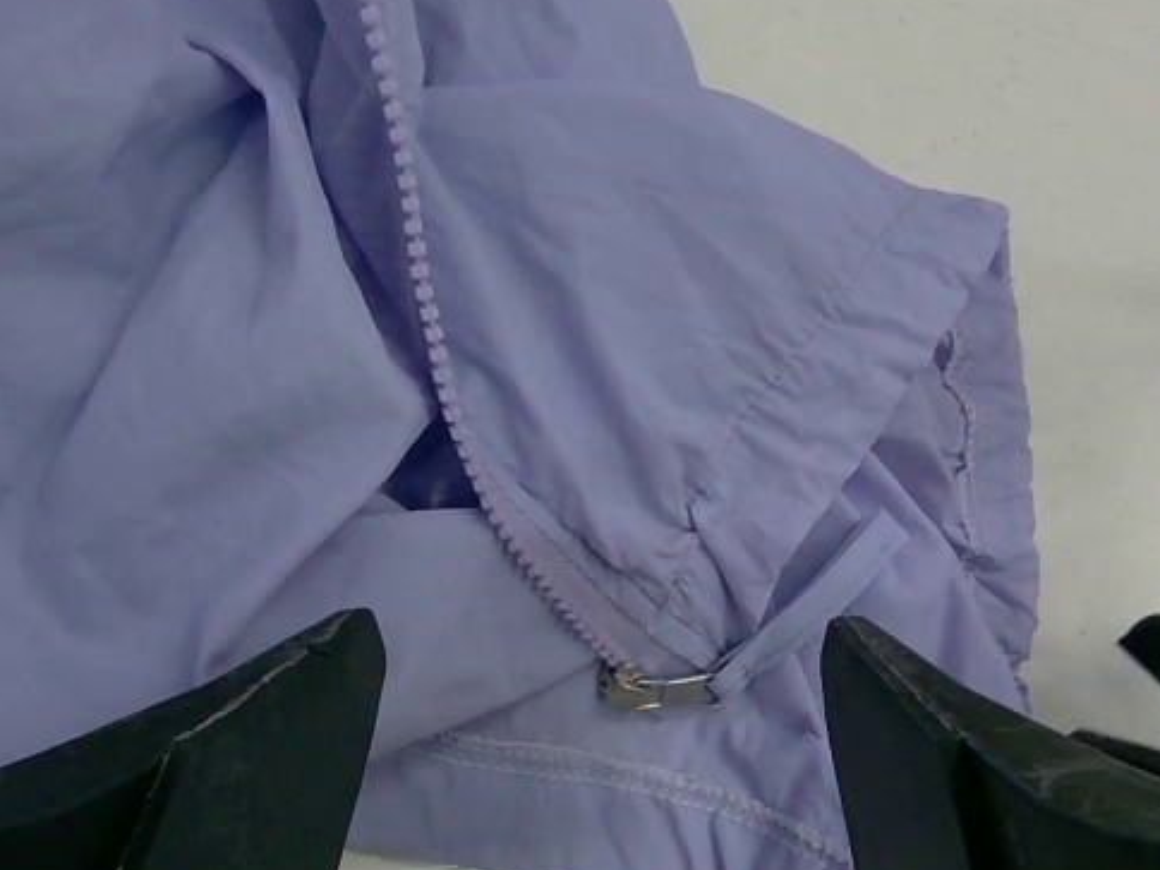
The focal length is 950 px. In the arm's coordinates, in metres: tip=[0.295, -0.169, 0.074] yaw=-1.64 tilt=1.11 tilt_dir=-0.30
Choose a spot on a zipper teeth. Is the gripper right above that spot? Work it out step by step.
Zipper teeth: pixel (466, 458)
Where the gripper would land: (526, 646)
Gap right in the picture ≈ -0.016 m
Gap up in the picture ≈ 0.032 m
Picture right, in the arm's axes = (cos(yaw), sin(yaw)) = (cos(-1.64), sin(-1.64)) = (-0.069, -0.998)
Picture up, in the arm's axes = (-sin(yaw), cos(yaw)) = (0.998, -0.069)
Move = gap right · picture right + gap up · picture up = -0.016 · (-0.069, -0.998) + 0.032 · (0.998, -0.069) = (0.033, 0.014) m
New position = tip + move = (0.295, -0.169) + (0.033, 0.014) = (0.328, -0.155) m
Length of the move = √(0.033² + 0.014²) = 0.036 m
Lined up (within 0.02 m)? 0.036 ≥ 0.02, so no
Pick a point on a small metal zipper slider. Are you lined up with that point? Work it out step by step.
Small metal zipper slider: pixel (636, 689)
Where the gripper would land: (526, 646)
Gap right in the picture ≈ 0.027 m
Gap up in the picture ≈ -0.007 m
Picture right, in the arm's axes = (cos(yaw), sin(yaw)) = (cos(-1.64), sin(-1.64)) = (-0.069, -0.998)
Picture up, in the arm's axes = (-sin(yaw), cos(yaw)) = (0.998, -0.069)
Move = gap right · picture right + gap up · picture up = 0.027 · (-0.069, -0.998) + (-0.007) · (0.998, -0.069) = (-0.009, -0.026) m
New position = tip + move = (0.295, -0.169) + (-0.009, -0.026) = (0.286, -0.195) m
Length of the move = √((-0.009)² + (-0.026)²) = 0.028 m
Lined up (within 0.02 m)? 0.028 ≥ 0.02, so no
